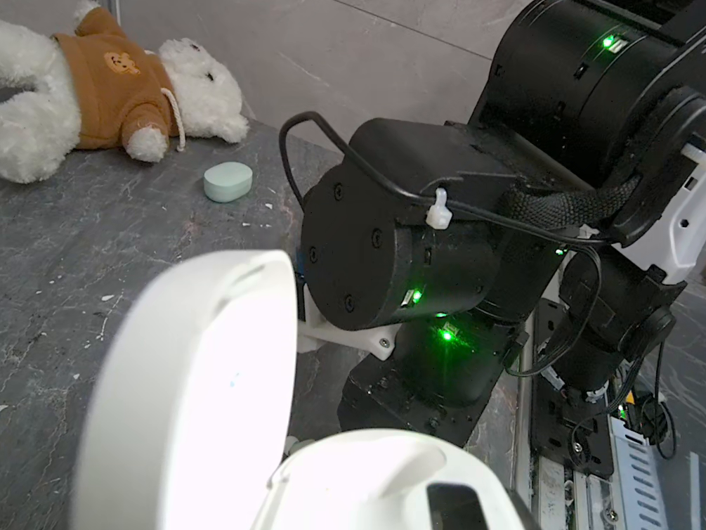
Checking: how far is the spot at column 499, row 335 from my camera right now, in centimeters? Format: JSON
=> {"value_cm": 22.6}
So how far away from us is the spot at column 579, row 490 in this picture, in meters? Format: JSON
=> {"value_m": 0.370}
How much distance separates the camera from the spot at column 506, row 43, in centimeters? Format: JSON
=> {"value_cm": 19.3}
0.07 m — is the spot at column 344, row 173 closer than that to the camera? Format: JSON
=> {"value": false}
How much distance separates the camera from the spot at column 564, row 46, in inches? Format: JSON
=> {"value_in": 6.9}
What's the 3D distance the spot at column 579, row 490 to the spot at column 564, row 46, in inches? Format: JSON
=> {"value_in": 13.1}
